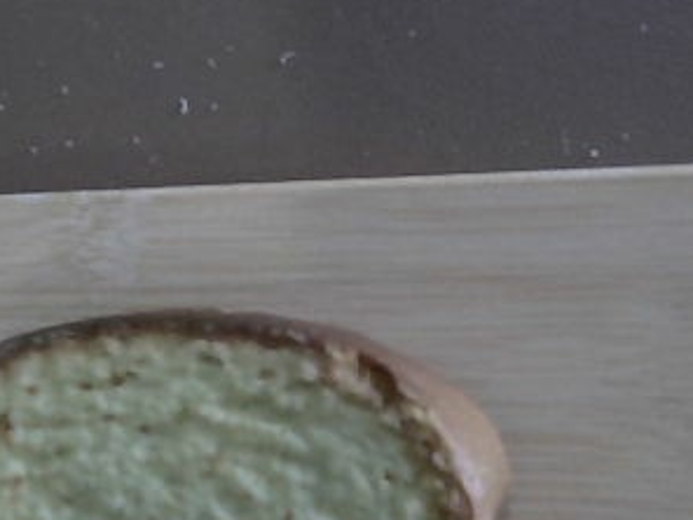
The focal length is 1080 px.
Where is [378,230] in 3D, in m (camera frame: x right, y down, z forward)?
(0.005, -0.005, 0.178)

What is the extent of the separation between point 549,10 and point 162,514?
0.108m

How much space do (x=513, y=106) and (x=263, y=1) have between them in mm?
50

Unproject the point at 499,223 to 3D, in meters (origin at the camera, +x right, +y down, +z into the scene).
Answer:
(0.025, -0.006, 0.174)

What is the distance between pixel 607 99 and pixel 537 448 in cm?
6.2

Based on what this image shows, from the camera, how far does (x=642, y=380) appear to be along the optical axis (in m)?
0.167

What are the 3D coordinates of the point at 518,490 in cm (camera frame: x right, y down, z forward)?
(2.7, 3.7, 16.9)

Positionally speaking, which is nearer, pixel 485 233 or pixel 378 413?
pixel 378 413

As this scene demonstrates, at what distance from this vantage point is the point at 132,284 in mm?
185

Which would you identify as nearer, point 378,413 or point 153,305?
point 378,413

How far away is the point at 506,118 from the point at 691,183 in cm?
3.6

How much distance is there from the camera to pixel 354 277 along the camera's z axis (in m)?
0.178

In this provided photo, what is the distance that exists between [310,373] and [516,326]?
0.139ft

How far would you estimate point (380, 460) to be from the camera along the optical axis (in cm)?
14.1

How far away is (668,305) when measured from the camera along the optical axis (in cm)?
16.8

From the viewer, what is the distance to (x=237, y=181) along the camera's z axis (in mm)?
199

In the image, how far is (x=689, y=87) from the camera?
185mm

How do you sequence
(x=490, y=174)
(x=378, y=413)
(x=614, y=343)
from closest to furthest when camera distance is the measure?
(x=378, y=413)
(x=614, y=343)
(x=490, y=174)

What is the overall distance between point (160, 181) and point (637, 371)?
92 millimetres

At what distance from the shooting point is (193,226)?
0.184m

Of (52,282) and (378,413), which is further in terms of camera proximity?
(52,282)

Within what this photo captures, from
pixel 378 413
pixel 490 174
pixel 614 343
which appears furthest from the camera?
pixel 490 174

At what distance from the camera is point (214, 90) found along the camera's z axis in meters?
0.201
